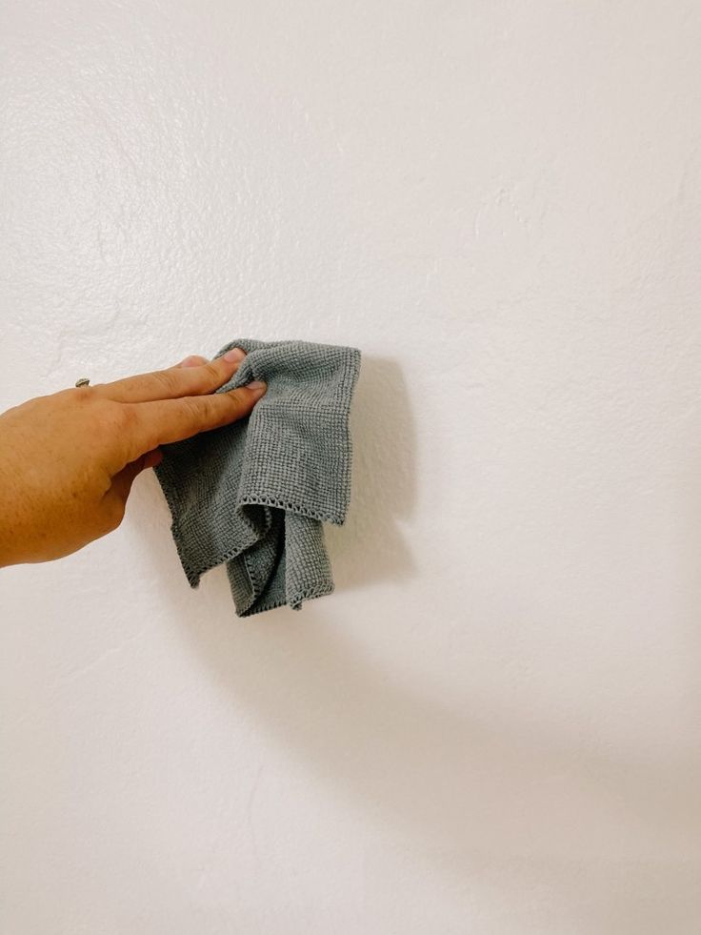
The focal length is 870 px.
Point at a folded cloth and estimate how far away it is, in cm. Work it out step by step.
Position in the image: (269, 477)
Edge pixels: (236, 613), (309, 342)
Span in pixels = √((309 - 236)² + (613 - 342)²) = 281 px
Physical span ≈ 14.5 cm
Distance from the camera = focal length · physical span / span in pixels = 870 · 14.5 / 281 = 44.9 cm
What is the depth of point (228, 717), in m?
0.536
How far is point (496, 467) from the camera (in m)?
0.481
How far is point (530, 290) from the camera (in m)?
0.463
